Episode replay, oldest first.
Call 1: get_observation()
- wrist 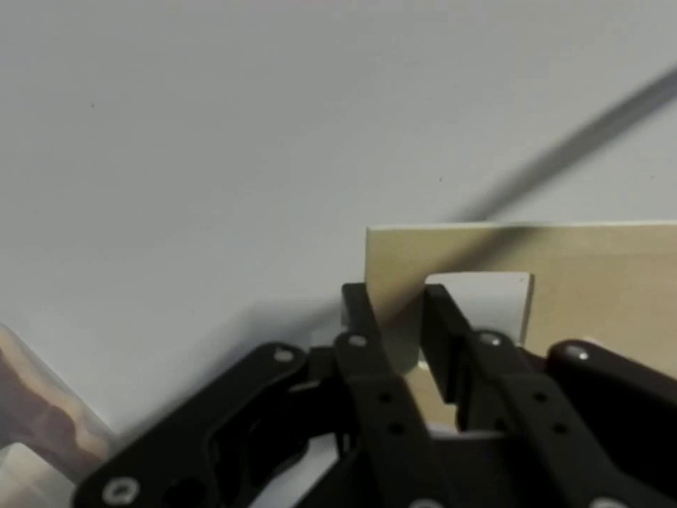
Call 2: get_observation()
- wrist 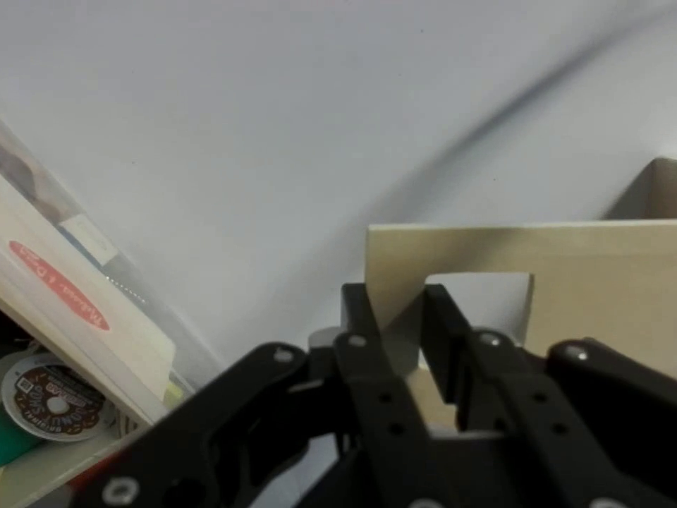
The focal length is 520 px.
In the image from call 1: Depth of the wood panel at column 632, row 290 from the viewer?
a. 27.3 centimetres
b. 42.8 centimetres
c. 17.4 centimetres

c

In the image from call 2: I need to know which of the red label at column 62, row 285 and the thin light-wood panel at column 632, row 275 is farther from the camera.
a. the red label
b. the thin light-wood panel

a

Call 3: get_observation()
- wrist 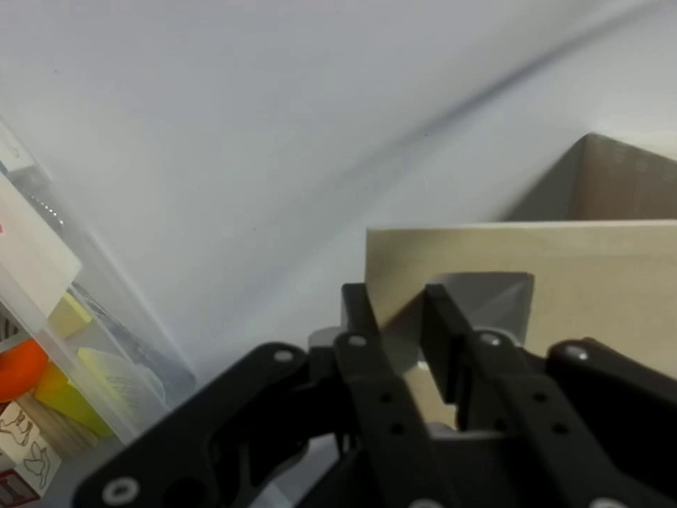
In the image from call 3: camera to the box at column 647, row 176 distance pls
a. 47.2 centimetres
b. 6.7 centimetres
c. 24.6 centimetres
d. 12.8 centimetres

c

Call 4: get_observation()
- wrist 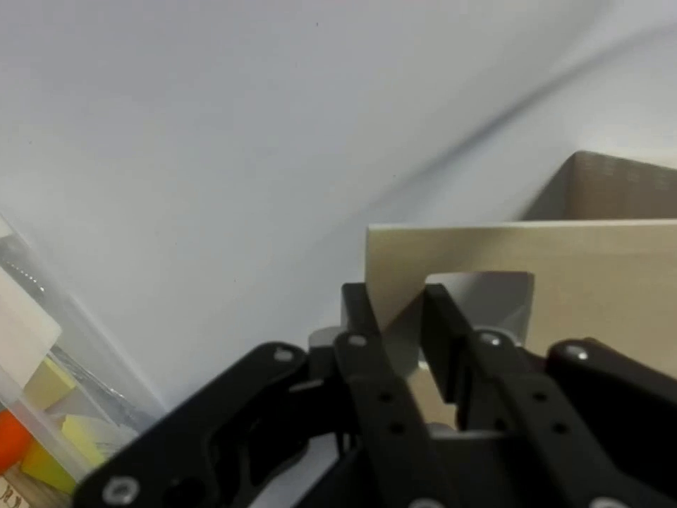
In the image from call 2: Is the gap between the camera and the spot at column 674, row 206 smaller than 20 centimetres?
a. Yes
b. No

b

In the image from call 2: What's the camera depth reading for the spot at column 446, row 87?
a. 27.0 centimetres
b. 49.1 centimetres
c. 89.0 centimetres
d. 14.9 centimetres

a

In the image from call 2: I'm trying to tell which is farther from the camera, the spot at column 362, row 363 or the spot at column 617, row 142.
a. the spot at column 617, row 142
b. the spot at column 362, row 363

a

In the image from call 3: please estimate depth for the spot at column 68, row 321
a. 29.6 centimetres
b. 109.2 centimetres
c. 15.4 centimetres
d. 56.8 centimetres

a

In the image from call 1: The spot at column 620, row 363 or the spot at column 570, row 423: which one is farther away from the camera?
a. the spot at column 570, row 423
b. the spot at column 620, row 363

b

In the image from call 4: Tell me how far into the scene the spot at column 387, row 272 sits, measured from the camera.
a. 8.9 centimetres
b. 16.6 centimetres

b

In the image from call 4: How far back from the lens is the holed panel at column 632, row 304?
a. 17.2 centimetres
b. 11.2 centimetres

a

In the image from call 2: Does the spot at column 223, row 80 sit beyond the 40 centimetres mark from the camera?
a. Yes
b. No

b

